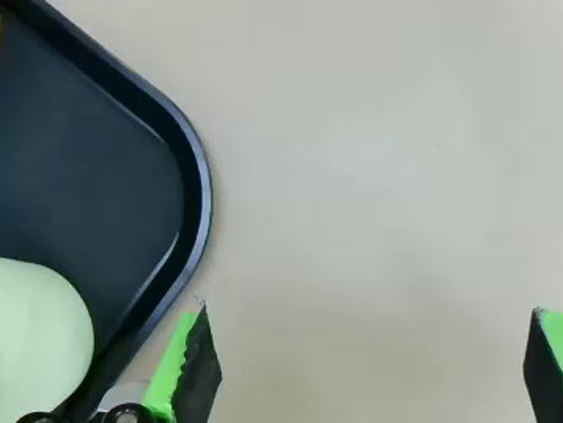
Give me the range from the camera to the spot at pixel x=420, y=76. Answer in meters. 0.258
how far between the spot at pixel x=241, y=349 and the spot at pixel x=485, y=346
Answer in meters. 0.111
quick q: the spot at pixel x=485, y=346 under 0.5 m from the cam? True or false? True
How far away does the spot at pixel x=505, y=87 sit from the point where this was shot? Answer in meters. 0.257
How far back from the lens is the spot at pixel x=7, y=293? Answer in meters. 0.173
